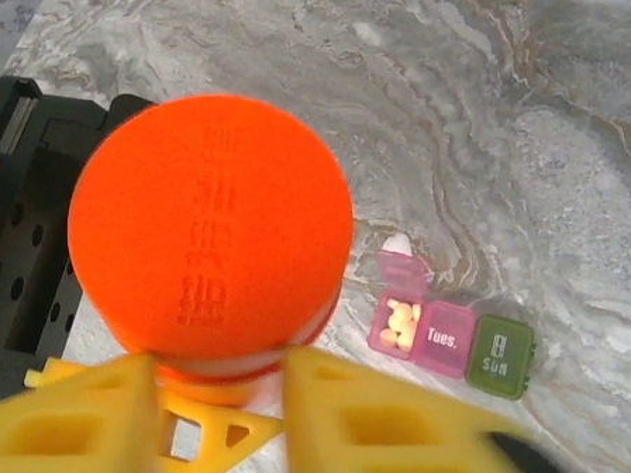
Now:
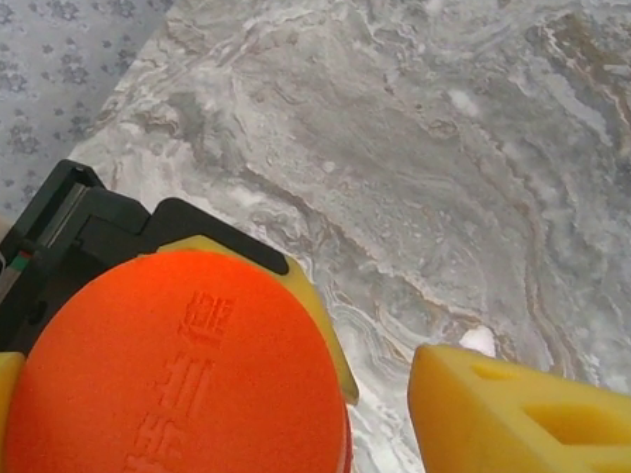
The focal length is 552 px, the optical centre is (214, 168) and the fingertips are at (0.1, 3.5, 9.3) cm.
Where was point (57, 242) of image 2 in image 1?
[18, 150]
